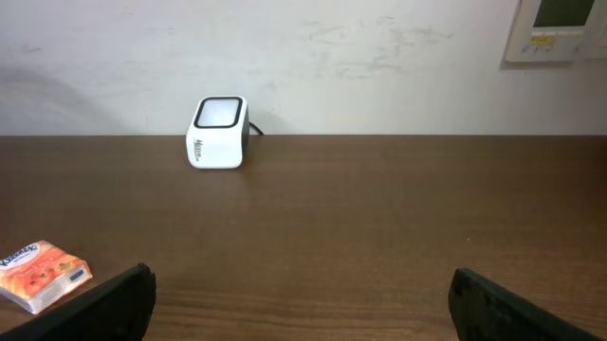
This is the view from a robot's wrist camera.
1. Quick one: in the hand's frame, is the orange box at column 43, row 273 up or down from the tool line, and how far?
It's 137 millimeters down.
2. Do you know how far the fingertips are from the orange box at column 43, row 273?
The gap is 315 millimeters.
